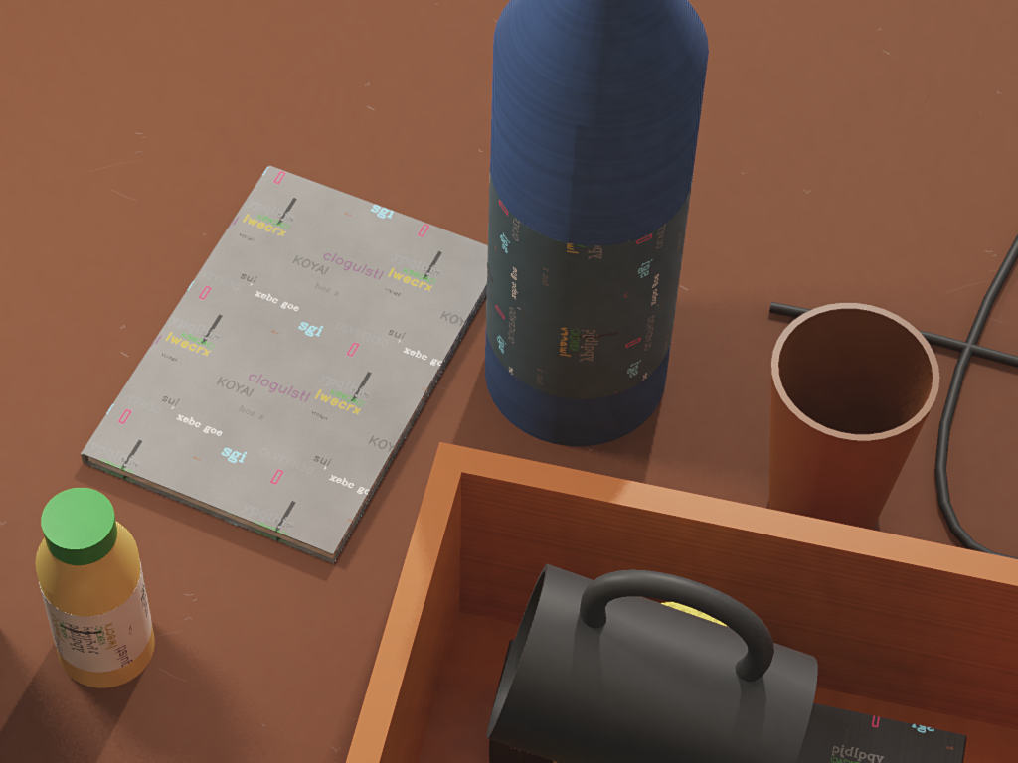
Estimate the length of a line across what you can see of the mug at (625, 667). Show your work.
True size ≈ 12.8 cm
Opposite edges: (507, 660), (816, 679)
Apparent size = sqrt((816 - 507)^2 + (679 - 660)^2) = 310 px
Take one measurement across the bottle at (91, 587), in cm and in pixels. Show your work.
True size ≈ 4.2 cm
Opposite edges: (43, 598), (142, 576)
Apparent size = sqrt((142 - 43)^2 + (598 - 576)^2) = 101 px
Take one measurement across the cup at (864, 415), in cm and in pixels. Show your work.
True size ≈ 6.5 cm
Opposite edges: (771, 397), (921, 427)
Apparent size = sqrt((921 - 771)^2 + (427 - 397)^2) = 153 px
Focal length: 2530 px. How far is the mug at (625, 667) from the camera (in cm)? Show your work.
Depth = focal length * true size / apparent size = 2530 * 12.8 / 310 = 104.5 cm
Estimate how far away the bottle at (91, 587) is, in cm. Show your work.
Depth = focal length * true size / apparent size = 2530 * 4.2 / 101 = 105.2 cm
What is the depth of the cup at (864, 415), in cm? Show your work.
Depth = focal length * true size / apparent size = 2530 * 6.5 / 153 = 107.5 cm
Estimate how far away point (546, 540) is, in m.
1.076
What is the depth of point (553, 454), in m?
1.196
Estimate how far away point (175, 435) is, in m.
1.186
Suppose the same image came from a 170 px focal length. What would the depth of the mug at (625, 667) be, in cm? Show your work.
Depth = focal length * true size / apparent size = 170 * 12.8 / 310 = 7.0 cm
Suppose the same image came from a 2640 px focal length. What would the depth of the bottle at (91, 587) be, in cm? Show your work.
Depth = focal length * true size / apparent size = 2640 * 4.2 / 101 = 109.8 cm
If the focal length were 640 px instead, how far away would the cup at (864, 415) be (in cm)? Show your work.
Depth = focal length * true size / apparent size = 640 * 6.5 / 153 = 27.2 cm
